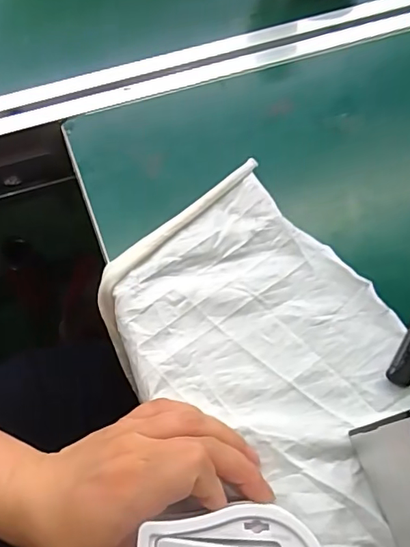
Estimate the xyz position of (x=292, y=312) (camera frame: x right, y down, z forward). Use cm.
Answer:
(5.7, 2.8, 34.9)

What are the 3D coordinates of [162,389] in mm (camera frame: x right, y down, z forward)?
(-28, 75, 315)

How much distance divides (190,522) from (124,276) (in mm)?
163

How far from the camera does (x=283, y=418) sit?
31.7cm

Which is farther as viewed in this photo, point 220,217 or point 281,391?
point 220,217

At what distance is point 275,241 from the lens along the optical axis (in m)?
0.37

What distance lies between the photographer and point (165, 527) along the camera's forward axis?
24.2 cm

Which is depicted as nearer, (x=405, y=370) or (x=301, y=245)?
(x=405, y=370)

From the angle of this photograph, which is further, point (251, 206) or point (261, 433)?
point (251, 206)

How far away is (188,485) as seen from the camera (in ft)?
0.82

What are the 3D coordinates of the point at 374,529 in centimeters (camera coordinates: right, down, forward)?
(9.5, 14.7, 29.6)

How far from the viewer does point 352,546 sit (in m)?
0.29

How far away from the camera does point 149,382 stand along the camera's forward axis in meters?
0.32

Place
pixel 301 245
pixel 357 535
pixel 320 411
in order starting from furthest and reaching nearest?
pixel 301 245, pixel 320 411, pixel 357 535

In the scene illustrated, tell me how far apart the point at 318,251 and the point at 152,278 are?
11.9cm

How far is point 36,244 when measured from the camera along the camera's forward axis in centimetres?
89.9

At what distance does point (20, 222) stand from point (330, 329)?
68.9 cm

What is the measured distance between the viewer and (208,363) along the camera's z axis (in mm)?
327

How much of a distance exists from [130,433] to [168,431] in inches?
0.90

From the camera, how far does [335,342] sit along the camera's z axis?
13.55 inches

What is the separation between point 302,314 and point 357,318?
0.121 feet

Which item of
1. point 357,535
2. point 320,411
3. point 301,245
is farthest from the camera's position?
point 301,245

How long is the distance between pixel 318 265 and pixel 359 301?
0.118 feet
